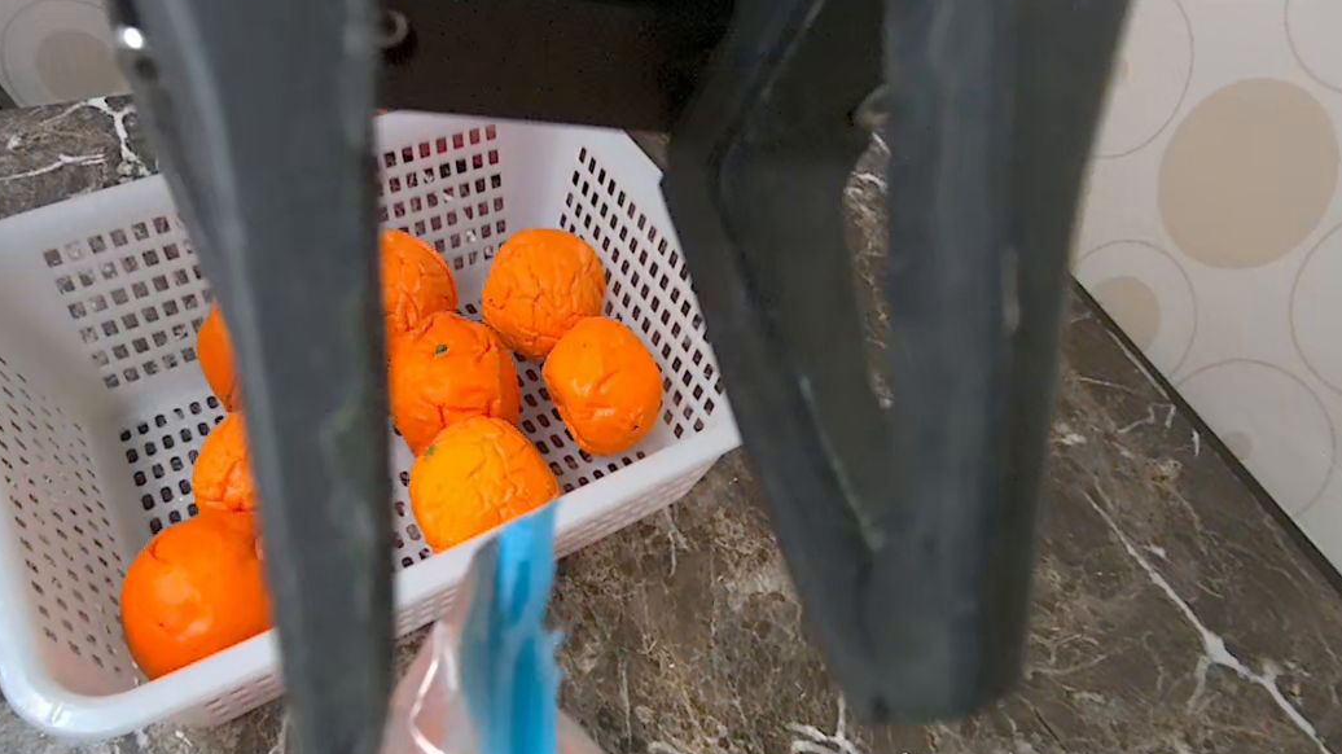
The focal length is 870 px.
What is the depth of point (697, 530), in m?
0.47
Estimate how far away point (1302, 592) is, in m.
0.48
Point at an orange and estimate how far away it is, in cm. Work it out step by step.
Pixel: (543, 289)
Endpoints: (503, 247), (574, 322)
Size in the image = sqrt((574 - 503)^2 + (322 - 247)^2) = 103 px
Physical size ≈ 5.6 cm
Depth = focal length * physical size / size in the image = 870 * 5.6 / 103 = 47.3 cm
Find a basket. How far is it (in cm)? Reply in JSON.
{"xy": [69, 301], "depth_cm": 43.9}
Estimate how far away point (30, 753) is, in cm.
38.3
